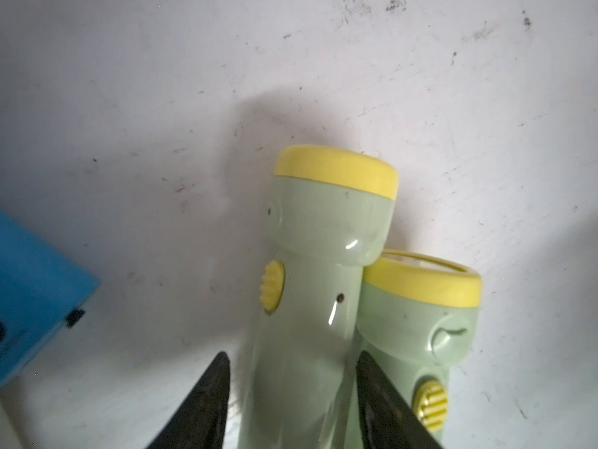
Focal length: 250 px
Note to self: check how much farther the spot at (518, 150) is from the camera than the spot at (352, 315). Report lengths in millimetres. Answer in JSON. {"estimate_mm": 56}
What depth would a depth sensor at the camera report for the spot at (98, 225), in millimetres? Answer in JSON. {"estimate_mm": 97}
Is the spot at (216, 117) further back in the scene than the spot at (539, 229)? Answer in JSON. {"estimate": false}
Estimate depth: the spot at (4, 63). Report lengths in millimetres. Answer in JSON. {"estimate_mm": 87}
